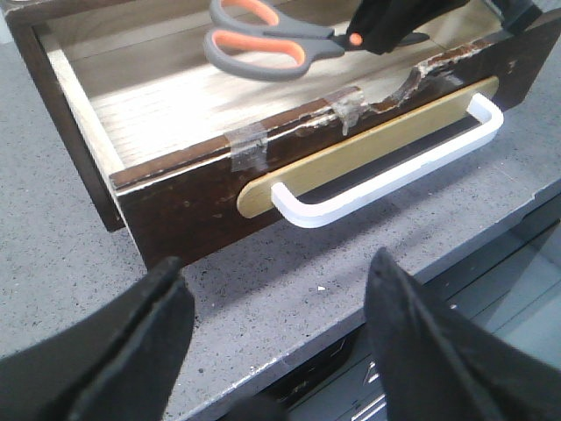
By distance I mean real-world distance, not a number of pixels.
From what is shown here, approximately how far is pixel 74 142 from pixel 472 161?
381 mm

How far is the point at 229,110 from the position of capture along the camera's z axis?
1.072 feet

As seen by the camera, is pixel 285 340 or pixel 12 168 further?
pixel 12 168

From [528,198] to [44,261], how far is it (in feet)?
1.482

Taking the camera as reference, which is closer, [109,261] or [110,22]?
[110,22]

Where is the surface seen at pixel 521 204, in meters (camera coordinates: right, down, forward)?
(0.230, 0.013, 0.415)

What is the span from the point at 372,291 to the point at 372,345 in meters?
0.014

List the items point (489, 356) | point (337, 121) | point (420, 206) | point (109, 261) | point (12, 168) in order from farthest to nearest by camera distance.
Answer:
1. point (12, 168)
2. point (420, 206)
3. point (109, 261)
4. point (337, 121)
5. point (489, 356)

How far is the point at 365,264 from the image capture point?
373 mm

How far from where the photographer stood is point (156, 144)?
11.94 inches

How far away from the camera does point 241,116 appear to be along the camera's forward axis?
322 mm

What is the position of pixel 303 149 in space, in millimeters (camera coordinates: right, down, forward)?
(12, -22, 230)

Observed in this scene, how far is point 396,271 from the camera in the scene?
10.3 cm

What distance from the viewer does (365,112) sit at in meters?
0.239

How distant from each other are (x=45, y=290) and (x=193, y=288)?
0.123m

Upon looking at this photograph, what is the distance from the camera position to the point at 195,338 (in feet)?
1.082

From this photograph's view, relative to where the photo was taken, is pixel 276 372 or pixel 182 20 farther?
pixel 182 20

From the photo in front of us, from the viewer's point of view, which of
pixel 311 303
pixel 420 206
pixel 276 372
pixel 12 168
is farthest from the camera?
pixel 12 168

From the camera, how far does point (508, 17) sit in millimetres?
261

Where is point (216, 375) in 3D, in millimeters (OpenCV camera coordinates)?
(-47, 133, 311)

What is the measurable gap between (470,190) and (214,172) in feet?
1.026

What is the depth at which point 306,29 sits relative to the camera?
298 millimetres

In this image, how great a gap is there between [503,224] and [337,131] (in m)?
0.266
